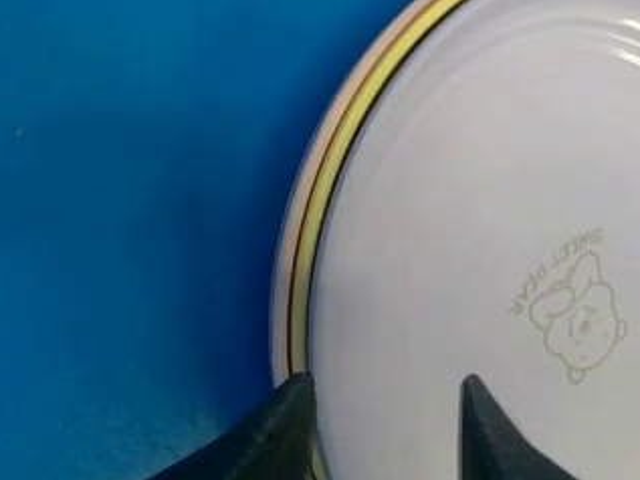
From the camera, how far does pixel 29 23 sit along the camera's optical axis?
0.574 feet

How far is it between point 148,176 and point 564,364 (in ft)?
0.434

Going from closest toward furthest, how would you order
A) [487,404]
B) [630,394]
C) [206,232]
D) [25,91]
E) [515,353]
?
1. [487,404]
2. [25,91]
3. [206,232]
4. [515,353]
5. [630,394]

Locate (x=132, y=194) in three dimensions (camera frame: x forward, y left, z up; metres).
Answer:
(0.189, 0.042, 0.010)

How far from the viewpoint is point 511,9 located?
0.647ft

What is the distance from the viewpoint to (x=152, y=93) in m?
0.189

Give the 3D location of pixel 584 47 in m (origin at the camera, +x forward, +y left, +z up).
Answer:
(0.216, -0.073, 0.053)

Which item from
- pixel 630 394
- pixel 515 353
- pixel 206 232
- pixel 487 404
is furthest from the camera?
pixel 630 394

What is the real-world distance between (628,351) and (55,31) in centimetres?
18.6

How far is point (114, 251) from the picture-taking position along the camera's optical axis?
0.188 meters

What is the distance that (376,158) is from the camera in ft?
0.622

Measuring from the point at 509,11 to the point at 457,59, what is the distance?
18mm

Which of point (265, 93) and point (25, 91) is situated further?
point (265, 93)

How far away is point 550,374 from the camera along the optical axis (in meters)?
0.231

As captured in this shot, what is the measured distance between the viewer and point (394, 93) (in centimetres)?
18.0

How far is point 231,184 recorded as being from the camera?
20.0 centimetres

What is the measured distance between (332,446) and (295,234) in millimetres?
52

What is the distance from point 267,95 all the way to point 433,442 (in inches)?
3.99

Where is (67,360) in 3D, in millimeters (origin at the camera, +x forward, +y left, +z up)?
(185, 57, -27)

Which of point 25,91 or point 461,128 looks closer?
point 25,91

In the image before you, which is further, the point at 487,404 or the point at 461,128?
the point at 461,128

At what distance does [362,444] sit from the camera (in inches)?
7.75

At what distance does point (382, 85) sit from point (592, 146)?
0.271 feet
